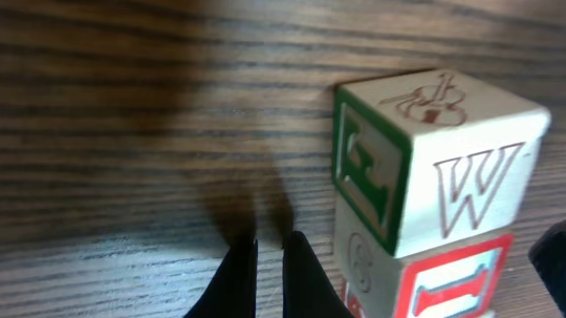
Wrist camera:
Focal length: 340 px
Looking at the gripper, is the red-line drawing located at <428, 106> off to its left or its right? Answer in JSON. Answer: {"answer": "right"}
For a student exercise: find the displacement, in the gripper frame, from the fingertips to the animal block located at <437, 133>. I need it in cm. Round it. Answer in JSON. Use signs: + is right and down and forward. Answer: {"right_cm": 3, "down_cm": -5, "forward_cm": -2}
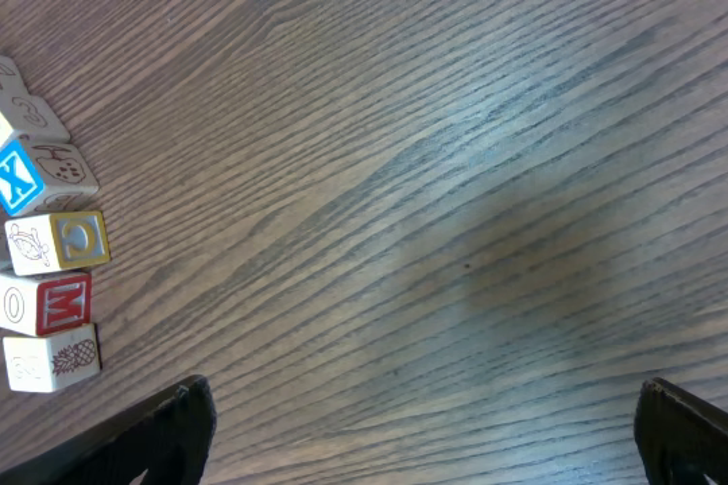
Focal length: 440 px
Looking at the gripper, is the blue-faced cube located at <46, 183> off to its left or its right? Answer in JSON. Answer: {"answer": "left"}
